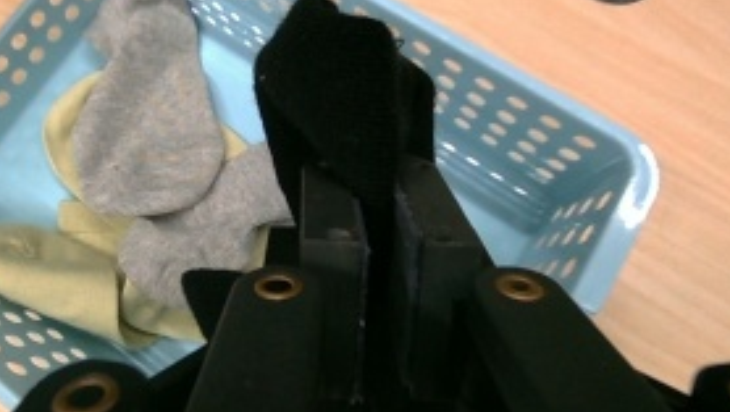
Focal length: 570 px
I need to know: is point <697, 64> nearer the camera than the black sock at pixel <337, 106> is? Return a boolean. false
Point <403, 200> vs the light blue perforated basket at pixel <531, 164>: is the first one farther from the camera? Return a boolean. false
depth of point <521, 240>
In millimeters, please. approx. 292 millimeters
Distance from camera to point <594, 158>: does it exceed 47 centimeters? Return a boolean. false
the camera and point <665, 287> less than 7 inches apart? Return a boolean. false
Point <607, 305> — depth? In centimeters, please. approx. 29.0 centimeters
